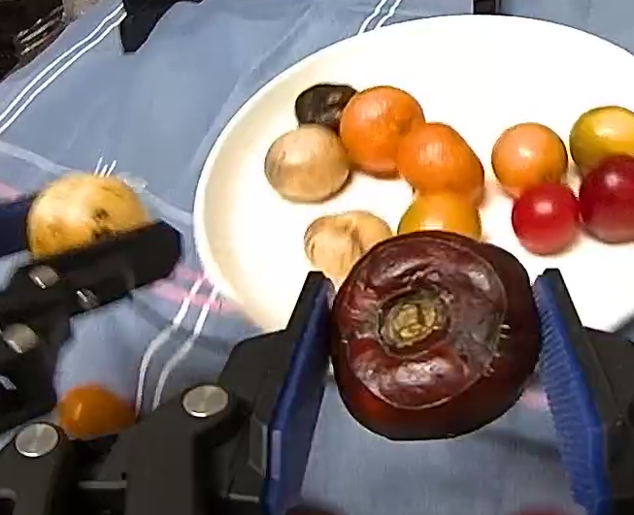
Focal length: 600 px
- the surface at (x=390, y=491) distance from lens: 0.219 m.
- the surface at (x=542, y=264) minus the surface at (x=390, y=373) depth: 0.151 m.
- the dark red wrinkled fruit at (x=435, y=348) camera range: 0.105 m.
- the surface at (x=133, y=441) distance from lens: 0.076 m.
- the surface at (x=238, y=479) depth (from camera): 0.075 m.
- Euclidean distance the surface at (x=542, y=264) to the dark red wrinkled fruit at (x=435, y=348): 0.172 m.
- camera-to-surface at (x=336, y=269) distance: 0.255 m.
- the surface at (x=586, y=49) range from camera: 0.307 m.
